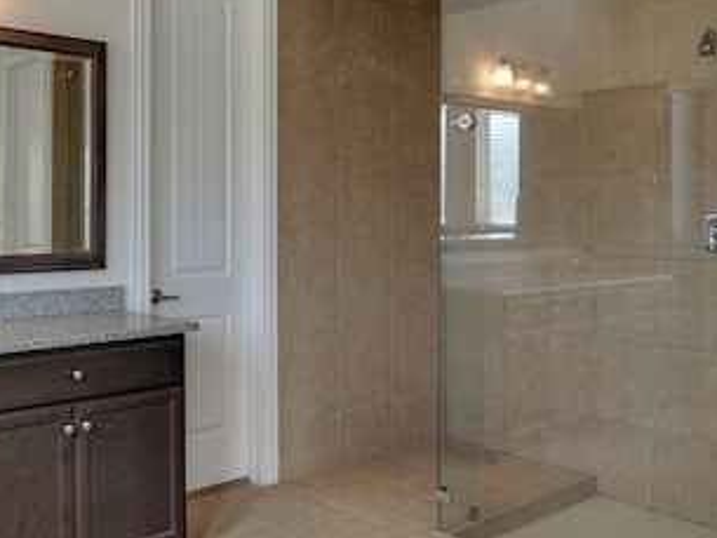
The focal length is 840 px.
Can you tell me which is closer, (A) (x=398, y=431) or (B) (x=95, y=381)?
(B) (x=95, y=381)

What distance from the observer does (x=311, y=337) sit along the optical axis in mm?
3949

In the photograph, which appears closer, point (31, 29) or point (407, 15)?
point (31, 29)

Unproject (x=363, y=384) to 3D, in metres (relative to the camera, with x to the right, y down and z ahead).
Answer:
(0.01, 0.57, 4.23)

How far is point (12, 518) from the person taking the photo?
2392 mm

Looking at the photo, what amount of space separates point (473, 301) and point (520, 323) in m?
0.26

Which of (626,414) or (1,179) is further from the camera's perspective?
(626,414)

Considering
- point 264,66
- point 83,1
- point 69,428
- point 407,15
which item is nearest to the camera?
point 69,428

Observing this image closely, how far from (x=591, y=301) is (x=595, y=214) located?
363 millimetres

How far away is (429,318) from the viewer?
4.57 metres

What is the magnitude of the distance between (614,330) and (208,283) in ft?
5.60

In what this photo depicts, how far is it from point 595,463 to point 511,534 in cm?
55

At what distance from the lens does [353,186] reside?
13.4 feet

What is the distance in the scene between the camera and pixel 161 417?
2.77 meters

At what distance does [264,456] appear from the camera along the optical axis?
382 centimetres

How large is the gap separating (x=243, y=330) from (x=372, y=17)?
5.54ft

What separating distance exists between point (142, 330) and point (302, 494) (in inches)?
53.9

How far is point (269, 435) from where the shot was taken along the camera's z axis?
3.81 m

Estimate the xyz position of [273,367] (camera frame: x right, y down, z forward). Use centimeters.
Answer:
(-39, 44, 380)

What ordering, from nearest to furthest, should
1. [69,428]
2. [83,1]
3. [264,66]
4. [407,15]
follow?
[69,428]
[83,1]
[264,66]
[407,15]

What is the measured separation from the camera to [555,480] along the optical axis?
3633 mm

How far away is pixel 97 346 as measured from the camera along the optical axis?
259cm

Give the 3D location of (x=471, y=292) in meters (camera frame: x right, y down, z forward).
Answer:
(0.45, 0.09, 3.56)
